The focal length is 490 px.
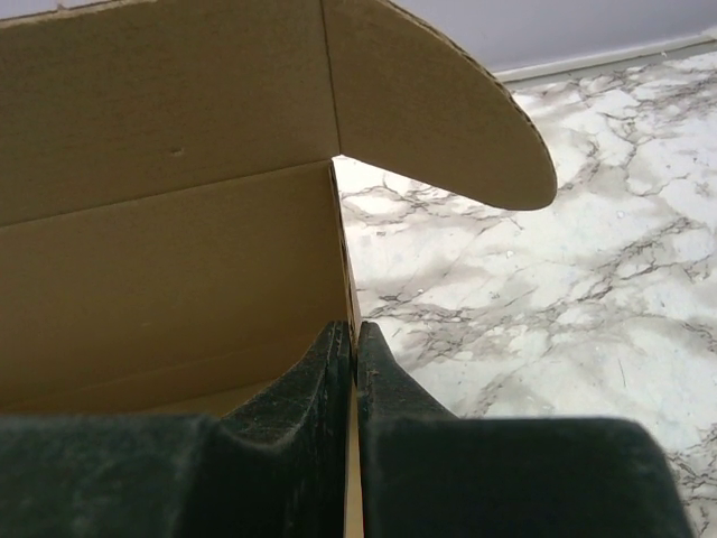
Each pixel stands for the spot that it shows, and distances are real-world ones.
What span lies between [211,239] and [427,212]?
25.9 cm

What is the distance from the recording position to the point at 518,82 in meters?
0.489

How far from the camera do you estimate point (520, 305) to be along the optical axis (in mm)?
367

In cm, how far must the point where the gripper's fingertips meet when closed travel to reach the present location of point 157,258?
9.4

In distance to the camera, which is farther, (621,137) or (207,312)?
(621,137)

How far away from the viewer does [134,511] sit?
30 mm

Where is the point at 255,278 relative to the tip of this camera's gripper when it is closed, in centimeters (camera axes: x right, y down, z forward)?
(-4.4, -1.6, 6.7)

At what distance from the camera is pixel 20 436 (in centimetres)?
3.3

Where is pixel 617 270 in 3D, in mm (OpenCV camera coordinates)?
(204, 1, 374)

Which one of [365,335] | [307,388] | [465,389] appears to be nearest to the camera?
[307,388]

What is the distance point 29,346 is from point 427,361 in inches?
9.46

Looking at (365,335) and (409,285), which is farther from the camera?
(409,285)

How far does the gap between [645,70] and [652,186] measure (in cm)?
15.3

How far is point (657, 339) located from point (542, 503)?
378 millimetres

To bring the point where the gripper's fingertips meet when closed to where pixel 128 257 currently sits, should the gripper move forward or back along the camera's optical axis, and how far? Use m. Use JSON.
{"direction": "forward", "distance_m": 0.041}

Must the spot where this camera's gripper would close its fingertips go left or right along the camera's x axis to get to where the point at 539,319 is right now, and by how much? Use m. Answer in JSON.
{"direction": "right", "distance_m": 0.137}

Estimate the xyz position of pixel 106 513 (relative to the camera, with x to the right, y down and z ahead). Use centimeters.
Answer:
(-1.5, 1.5, 3.0)

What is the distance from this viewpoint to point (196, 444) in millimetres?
35

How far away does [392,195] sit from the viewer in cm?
43.1

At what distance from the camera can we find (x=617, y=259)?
37.9cm

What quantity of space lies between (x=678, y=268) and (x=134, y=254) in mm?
382

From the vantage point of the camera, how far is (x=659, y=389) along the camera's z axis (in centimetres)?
32.7

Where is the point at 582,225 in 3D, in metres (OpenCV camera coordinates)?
(0.186, -0.036, 0.397)

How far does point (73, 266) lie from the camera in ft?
0.621

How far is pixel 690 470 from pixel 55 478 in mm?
373

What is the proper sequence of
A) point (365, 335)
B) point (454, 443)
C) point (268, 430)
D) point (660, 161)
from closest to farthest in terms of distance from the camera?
point (454, 443) < point (268, 430) < point (365, 335) < point (660, 161)

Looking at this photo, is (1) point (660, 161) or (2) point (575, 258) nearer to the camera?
(2) point (575, 258)
